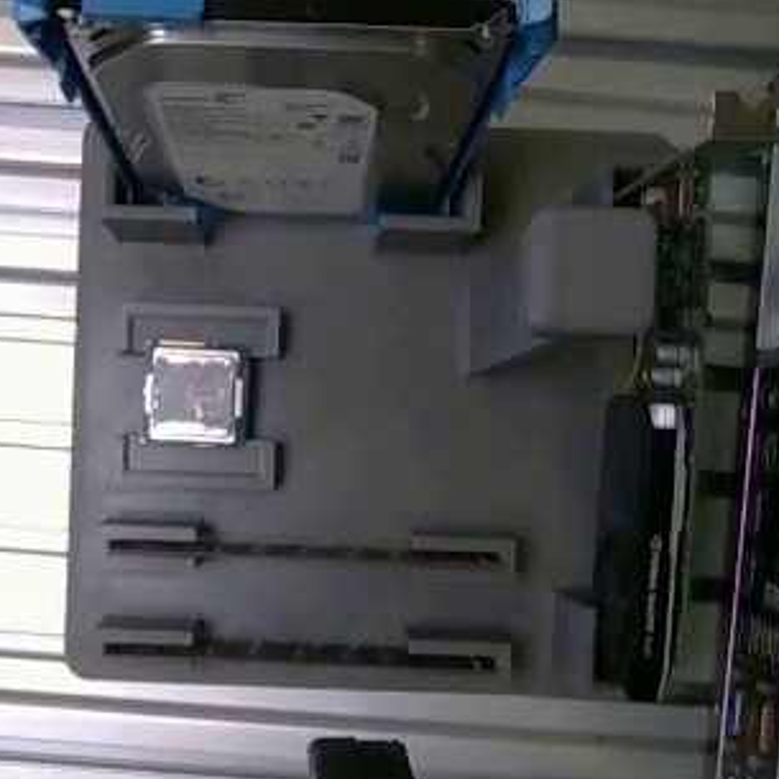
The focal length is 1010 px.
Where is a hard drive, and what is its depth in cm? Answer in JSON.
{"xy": [261, 80], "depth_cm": 24.3}
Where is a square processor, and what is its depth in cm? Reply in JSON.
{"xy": [192, 379], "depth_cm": 35.6}
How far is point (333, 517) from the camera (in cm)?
36.7
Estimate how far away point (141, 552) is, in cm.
35.0
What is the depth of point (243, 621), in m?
0.37
